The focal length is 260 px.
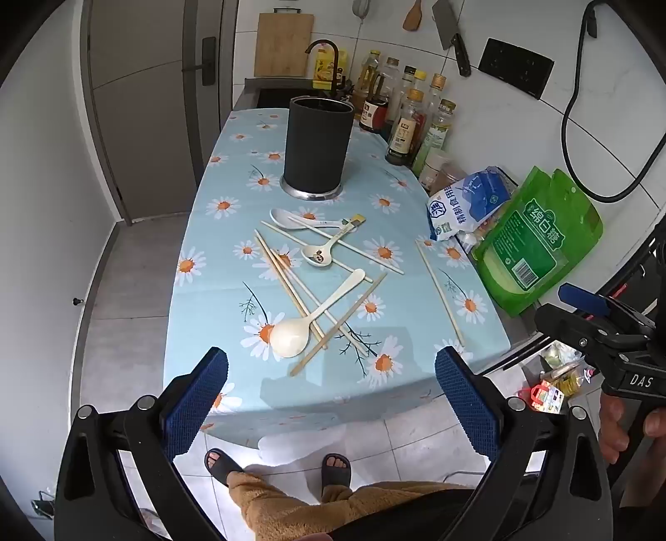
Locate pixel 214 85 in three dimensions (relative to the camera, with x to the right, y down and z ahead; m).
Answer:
(-0.616, -0.988, 0.928)

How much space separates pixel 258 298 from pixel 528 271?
38.9cm

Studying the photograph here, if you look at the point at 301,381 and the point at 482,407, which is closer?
the point at 482,407

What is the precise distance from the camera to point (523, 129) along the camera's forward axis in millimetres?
299

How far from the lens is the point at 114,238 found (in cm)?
132.5

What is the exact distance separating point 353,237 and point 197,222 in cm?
25.4

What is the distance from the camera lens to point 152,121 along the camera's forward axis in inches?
37.81

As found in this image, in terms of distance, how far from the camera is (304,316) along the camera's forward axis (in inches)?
11.74

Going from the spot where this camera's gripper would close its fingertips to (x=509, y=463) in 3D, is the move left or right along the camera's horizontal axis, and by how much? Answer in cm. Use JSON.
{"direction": "right", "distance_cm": 4.5}

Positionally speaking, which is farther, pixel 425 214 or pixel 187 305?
pixel 425 214

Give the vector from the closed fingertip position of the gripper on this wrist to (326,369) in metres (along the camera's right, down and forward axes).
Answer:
(-0.009, 0.064, 0.137)

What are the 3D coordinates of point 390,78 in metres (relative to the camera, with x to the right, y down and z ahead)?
(0.162, -0.581, 0.566)

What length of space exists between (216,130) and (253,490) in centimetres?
163.4

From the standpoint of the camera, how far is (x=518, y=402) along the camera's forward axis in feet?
0.204

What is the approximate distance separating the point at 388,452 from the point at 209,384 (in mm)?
1162

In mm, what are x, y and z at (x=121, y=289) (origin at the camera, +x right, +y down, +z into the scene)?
(-1274, 65, 1149)

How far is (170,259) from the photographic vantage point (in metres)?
1.337

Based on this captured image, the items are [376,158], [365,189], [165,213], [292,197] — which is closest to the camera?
[292,197]

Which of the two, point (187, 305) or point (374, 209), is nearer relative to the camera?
point (187, 305)

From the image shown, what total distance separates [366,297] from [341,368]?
0.338 feet

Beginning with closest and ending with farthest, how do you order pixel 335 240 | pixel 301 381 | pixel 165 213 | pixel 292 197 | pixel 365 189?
pixel 301 381
pixel 335 240
pixel 292 197
pixel 365 189
pixel 165 213

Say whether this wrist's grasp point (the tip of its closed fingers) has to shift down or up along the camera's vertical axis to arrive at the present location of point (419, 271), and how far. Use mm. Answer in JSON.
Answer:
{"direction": "up", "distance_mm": 46}

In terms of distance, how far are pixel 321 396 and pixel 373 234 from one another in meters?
0.264

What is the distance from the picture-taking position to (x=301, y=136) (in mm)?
353

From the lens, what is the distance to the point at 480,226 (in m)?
0.393

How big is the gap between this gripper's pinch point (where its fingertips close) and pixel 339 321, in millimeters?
170

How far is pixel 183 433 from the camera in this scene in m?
0.063
